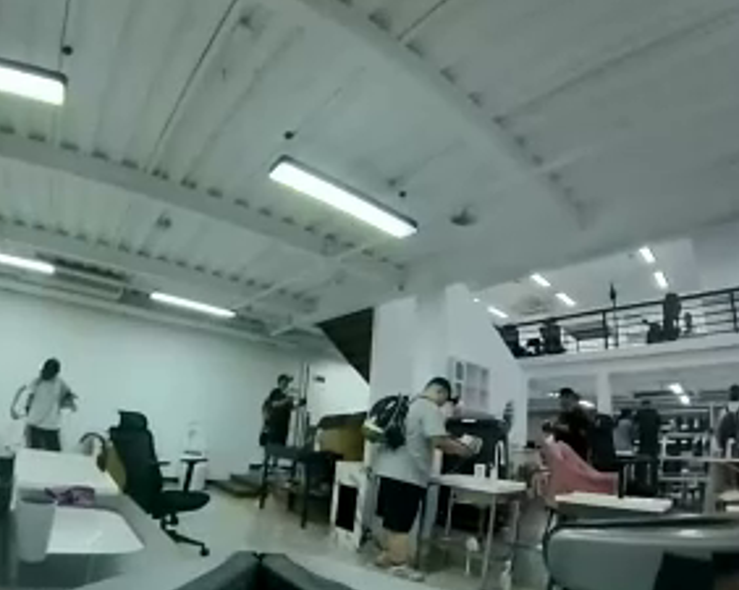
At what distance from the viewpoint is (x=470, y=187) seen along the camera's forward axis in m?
3.028

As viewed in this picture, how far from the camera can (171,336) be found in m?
4.838

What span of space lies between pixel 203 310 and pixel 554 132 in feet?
14.019

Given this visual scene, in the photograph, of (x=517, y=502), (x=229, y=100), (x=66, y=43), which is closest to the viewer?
(x=66, y=43)

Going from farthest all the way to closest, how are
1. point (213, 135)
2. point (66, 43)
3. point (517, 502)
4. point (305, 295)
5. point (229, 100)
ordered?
point (305, 295) > point (517, 502) > point (213, 135) > point (229, 100) > point (66, 43)

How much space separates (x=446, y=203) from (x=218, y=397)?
3.868m

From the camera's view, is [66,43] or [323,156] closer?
[66,43]

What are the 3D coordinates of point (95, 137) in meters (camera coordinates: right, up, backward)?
(-1.791, 1.174, -2.261)

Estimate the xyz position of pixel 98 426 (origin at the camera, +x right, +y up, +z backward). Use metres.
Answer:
(-3.301, -1.581, -3.928)

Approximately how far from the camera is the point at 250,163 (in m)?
2.733

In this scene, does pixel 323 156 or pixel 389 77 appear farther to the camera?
pixel 323 156

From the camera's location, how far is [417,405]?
9.608 feet

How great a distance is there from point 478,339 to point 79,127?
5.162 meters

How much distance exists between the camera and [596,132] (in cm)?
238.7

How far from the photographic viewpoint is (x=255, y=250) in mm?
4066

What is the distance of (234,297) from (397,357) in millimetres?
2108

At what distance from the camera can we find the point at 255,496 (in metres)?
4.865

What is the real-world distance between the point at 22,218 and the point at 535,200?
472.3cm

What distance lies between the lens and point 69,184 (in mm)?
2697

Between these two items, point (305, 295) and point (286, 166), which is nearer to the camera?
point (286, 166)

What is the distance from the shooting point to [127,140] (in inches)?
92.19

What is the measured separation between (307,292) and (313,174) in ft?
9.650

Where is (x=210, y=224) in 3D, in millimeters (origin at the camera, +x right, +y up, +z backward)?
(-1441, 701, -3512)
